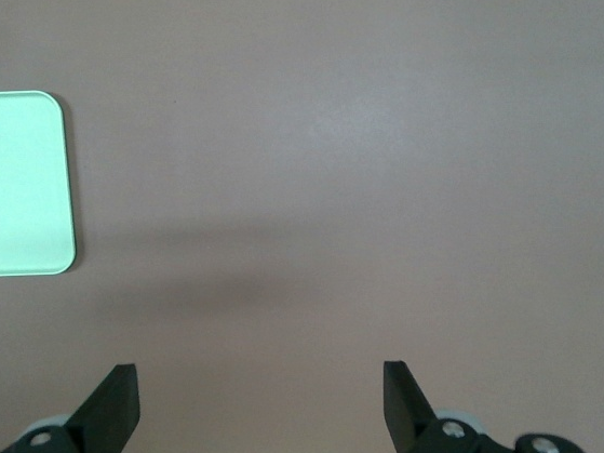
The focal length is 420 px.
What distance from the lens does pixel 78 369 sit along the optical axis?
0.646 metres

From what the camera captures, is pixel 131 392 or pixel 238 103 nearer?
pixel 131 392

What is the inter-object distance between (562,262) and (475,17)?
1.250 ft

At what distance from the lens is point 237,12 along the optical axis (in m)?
0.574

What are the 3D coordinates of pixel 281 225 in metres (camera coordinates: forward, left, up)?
(0.620, 0.031, 0.002)

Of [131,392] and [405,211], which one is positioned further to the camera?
[405,211]

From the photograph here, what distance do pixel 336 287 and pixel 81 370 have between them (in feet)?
1.378

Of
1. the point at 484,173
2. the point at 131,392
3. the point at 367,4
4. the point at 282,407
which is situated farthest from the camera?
the point at 282,407

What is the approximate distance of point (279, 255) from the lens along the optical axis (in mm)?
627

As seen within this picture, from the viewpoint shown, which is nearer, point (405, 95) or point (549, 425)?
point (405, 95)

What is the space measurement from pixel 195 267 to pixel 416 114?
395 millimetres

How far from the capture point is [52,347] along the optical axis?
2.098 ft

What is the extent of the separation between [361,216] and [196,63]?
324 mm

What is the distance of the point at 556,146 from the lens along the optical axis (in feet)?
2.011

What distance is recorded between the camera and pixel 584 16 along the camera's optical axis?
0.587m

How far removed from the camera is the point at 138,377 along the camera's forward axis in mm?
650

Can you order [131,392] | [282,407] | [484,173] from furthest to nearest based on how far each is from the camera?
[282,407], [484,173], [131,392]

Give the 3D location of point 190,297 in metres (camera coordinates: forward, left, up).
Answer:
(0.633, 0.169, -0.108)

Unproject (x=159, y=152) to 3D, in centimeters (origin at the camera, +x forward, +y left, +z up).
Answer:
(60.0, 20.8, 10.7)

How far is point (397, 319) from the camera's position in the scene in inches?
25.40

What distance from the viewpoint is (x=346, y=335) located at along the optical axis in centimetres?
64.7

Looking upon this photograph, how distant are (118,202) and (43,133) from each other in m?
0.143

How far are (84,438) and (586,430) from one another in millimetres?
808
